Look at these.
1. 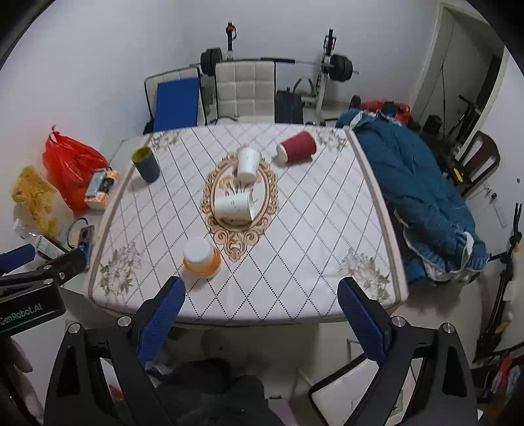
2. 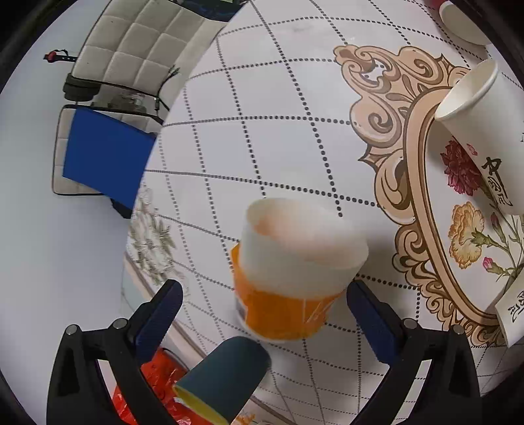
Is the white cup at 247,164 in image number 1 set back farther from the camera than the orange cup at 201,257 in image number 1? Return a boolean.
True

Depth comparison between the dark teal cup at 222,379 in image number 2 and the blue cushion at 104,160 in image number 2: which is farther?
The blue cushion.

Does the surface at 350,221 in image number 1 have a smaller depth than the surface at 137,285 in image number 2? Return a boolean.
False

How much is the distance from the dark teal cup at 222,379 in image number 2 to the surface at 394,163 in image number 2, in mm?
235 mm.

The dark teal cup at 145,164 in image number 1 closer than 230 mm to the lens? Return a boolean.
False

